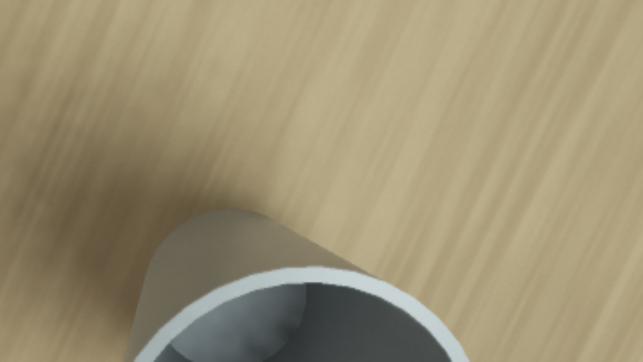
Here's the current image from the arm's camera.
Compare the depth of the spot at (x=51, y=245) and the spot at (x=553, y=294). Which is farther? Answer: The spot at (x=553, y=294)
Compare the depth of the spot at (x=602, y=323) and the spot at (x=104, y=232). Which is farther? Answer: The spot at (x=602, y=323)
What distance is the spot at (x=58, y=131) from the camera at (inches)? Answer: Approximately 9.9 inches
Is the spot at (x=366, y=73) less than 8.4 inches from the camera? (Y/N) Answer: N
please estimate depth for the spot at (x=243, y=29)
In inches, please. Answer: Approximately 10.2 inches
